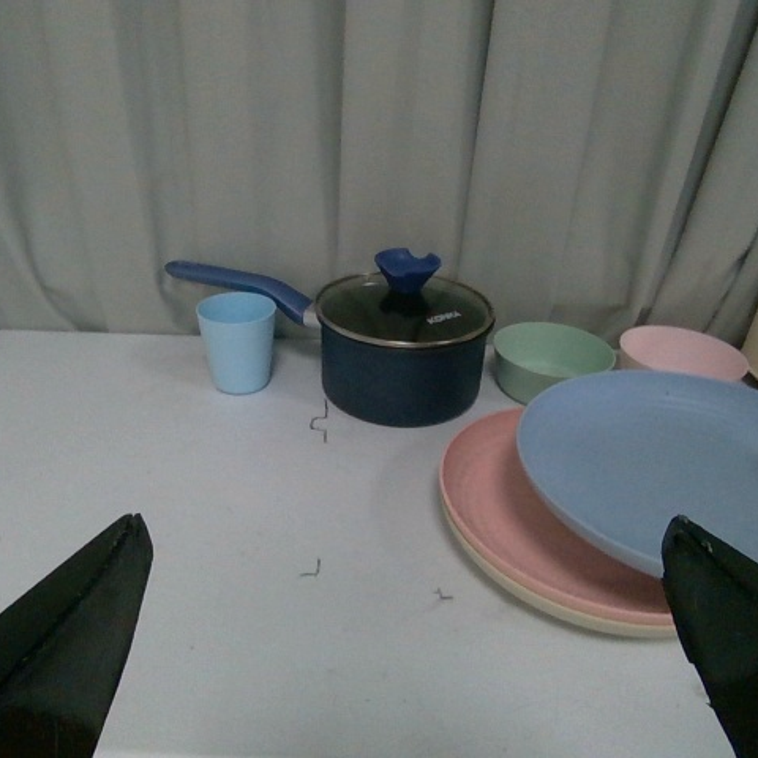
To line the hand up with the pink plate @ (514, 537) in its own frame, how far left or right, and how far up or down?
0.118 m right, 0.245 m down
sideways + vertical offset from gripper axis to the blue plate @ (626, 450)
0.213 m right, 0.211 m down
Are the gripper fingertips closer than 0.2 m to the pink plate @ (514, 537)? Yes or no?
no
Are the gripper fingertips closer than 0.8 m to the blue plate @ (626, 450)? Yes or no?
yes
